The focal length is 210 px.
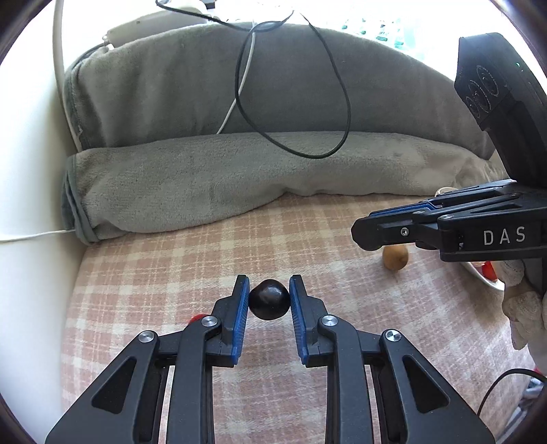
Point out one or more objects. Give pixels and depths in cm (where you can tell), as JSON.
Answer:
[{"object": "black cable", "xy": [348, 107]}, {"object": "white cable", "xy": [240, 91]}, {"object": "dark round fruit", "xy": [269, 299], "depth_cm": 11.1}, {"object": "pink plaid cloth", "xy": [171, 273], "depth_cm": 17.0}]

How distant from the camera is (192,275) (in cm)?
17.0

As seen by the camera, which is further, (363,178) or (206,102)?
(363,178)

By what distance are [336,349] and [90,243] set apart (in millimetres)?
271

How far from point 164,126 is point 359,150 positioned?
0.219 meters

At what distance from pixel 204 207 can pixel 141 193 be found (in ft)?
0.225

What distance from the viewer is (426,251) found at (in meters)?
0.190

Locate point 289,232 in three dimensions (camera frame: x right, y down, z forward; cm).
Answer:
(2.0, 0.5, 20.6)

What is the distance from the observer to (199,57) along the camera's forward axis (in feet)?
0.486

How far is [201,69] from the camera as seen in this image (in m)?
0.158

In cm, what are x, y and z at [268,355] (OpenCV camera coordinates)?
(-0.1, 9.0, 12.9)

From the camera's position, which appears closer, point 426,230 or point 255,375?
point 426,230

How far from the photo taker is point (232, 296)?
9.9 cm

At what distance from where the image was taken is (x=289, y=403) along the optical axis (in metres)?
0.103

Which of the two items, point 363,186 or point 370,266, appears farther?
point 363,186

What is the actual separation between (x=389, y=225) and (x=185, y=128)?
0.713ft

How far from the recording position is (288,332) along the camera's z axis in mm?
141

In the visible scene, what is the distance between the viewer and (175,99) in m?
0.174
